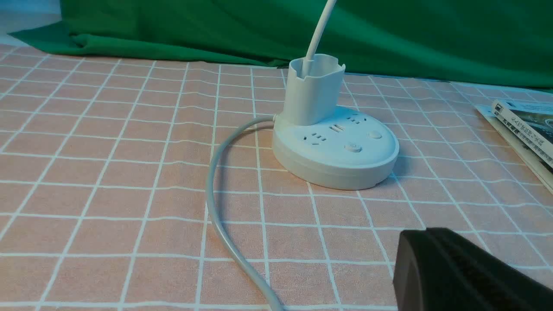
real distance the surface at (246, 170) to the surface at (311, 278)	13.7 cm
the surface at (42, 73) camera distance	50.9 cm
which nearer the surface at (511, 80) vs the surface at (402, 125)	The surface at (402, 125)
camera-to-surface at (496, 39) distance	63.4 cm
Distance (the surface at (511, 80), the surface at (402, 125))	29.5 cm
lens-to-surface at (248, 230) distance	32.0 cm
nearer of the surface at (246, 170) and the surface at (311, 278)	The surface at (311, 278)
